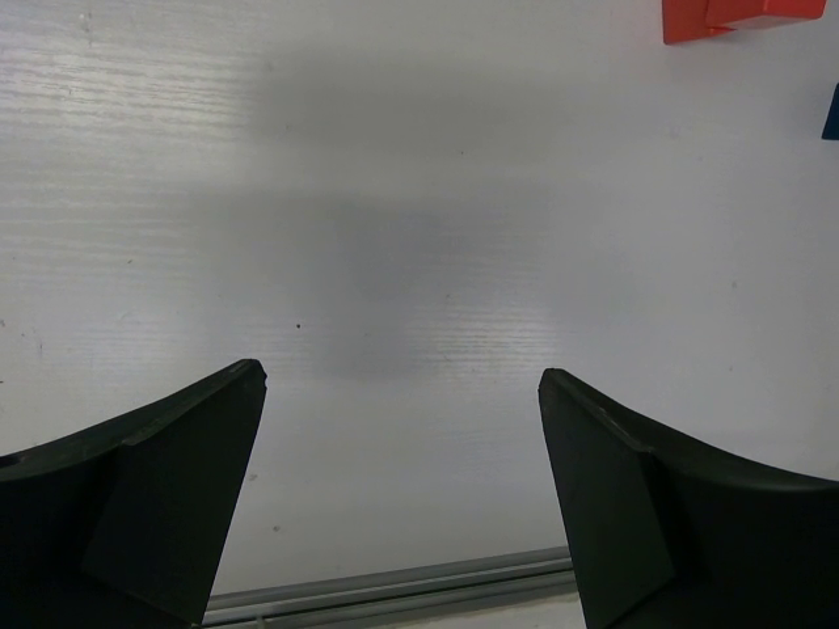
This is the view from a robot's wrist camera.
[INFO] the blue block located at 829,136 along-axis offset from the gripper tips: 19cm.
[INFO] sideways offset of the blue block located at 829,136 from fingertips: Right: 24cm.
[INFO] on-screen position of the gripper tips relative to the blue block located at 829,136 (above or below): Below.
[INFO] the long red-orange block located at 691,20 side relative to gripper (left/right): Right.
